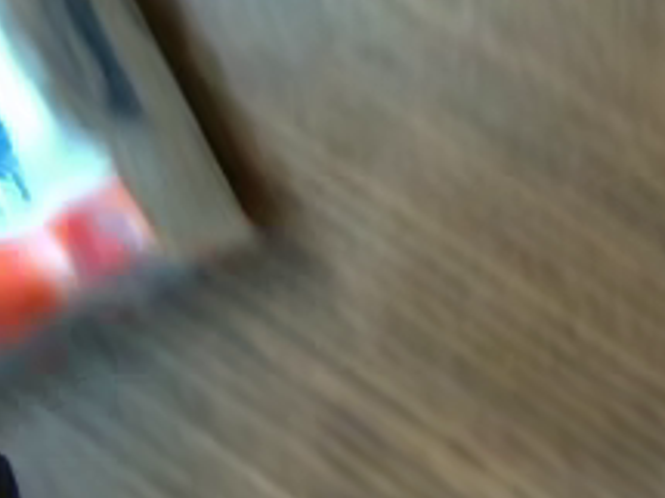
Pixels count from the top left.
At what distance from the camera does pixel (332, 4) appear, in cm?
13.1 cm
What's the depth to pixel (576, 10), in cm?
12.1 cm
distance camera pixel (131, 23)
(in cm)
13.2 cm
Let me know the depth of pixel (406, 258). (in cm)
13.4 cm
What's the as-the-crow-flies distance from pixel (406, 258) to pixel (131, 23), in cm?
4.6 cm
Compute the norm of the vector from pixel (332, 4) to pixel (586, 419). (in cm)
6.3 cm
